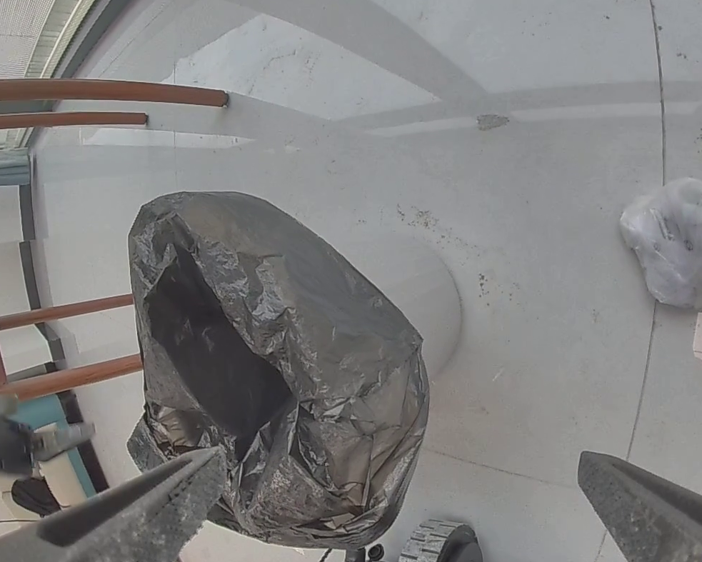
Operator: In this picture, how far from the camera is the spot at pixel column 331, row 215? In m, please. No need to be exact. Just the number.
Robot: 0.47
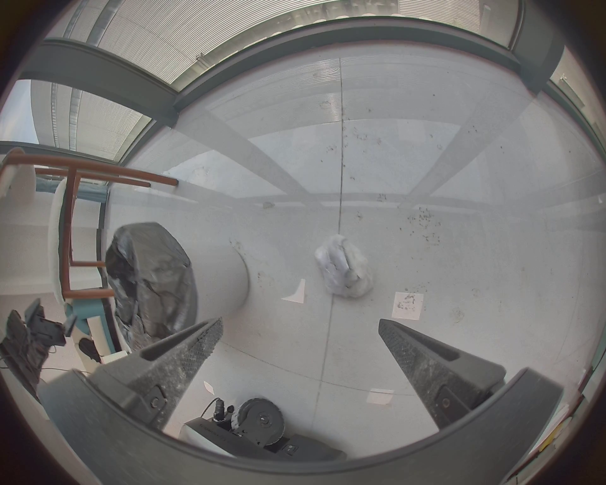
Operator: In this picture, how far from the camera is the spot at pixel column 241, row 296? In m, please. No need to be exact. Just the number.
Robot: 0.35
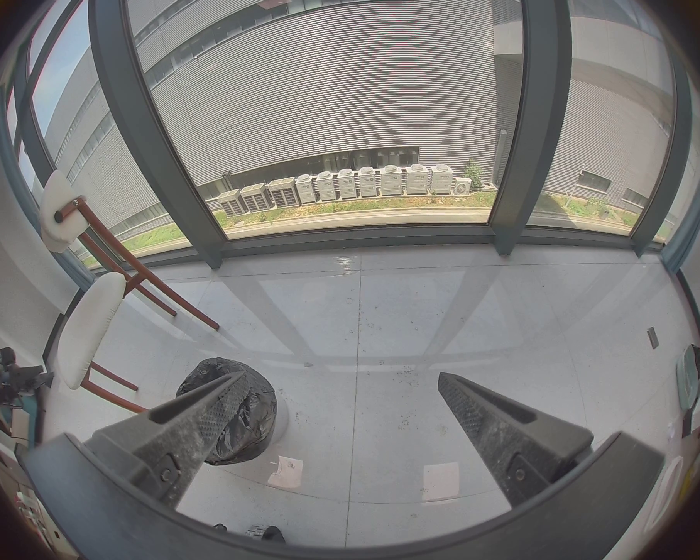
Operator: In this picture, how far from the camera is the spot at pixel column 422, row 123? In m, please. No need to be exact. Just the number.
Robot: 0.59
